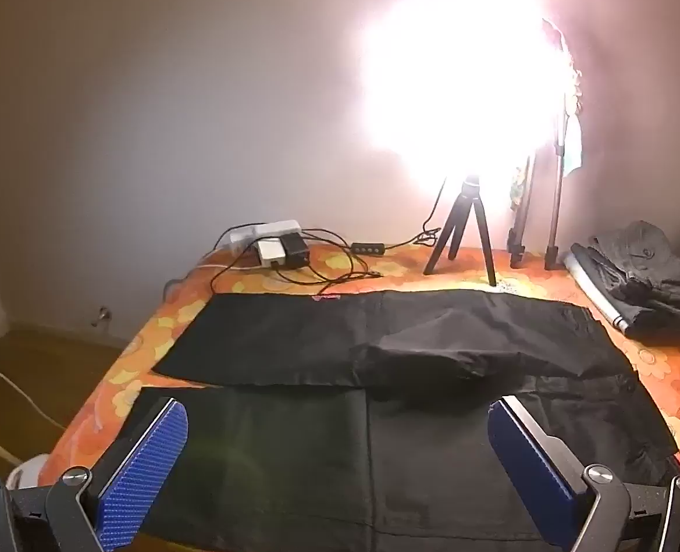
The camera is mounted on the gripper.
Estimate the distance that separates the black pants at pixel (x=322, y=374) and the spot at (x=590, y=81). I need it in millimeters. 747
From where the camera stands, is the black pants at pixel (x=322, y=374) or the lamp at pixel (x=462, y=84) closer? black pants
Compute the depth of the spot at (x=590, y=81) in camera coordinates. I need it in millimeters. 516
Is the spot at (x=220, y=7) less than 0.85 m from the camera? yes
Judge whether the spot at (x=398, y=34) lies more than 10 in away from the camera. yes
